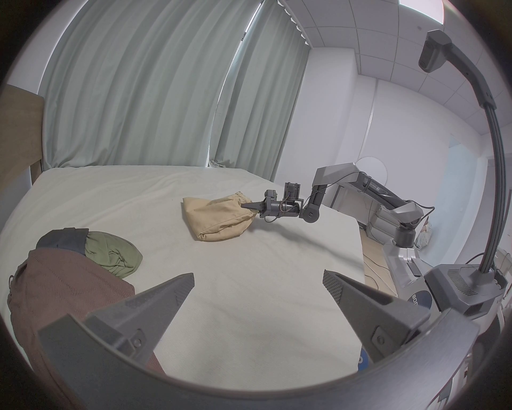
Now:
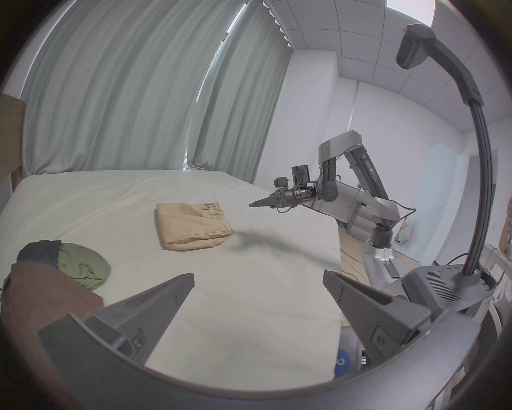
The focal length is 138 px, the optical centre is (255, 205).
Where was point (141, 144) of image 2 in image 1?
[165, 140]
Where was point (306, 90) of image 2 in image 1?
[325, 88]
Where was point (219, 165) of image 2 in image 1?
[240, 163]
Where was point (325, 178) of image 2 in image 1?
moved
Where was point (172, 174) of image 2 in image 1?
[195, 170]
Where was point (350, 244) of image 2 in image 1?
[370, 246]
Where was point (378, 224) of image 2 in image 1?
[401, 224]
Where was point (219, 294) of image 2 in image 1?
[251, 284]
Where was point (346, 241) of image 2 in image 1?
[366, 243]
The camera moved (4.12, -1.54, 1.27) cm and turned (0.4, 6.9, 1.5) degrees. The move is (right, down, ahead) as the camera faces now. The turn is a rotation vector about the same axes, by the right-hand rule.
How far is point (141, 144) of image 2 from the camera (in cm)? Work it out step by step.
In image 1: (165, 140)
Lens distortion: too large to triangulate
Estimated depth ≈ 85.3 cm
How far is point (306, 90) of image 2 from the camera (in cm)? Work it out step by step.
In image 1: (325, 88)
Lens distortion: too large to triangulate
Estimated depth ≈ 175.1 cm
